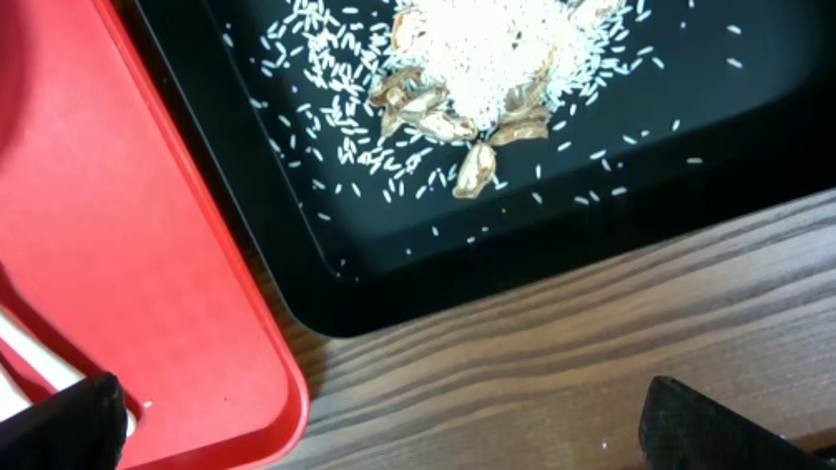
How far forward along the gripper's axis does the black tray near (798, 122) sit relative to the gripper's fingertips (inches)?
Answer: 5.9 in
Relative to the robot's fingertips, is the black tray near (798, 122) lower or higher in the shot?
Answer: higher
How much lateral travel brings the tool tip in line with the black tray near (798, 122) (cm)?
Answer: right by 17.5 cm
